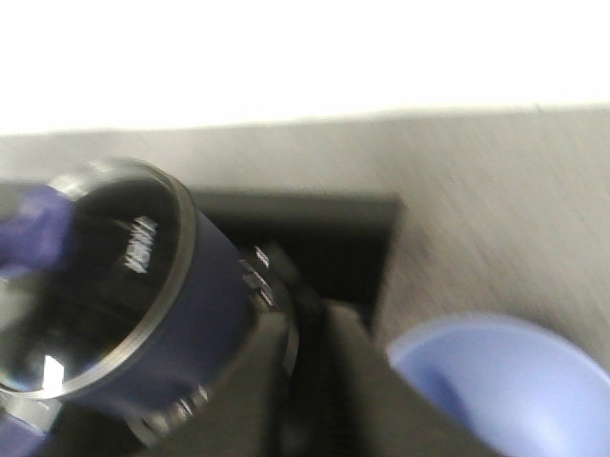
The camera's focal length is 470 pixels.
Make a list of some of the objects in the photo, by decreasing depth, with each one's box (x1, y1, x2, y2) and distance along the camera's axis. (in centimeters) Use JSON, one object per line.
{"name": "black tray", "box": [0, 183, 402, 457], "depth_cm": 43.8}
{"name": "blue bowl", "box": [388, 314, 610, 457], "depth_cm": 28.3}

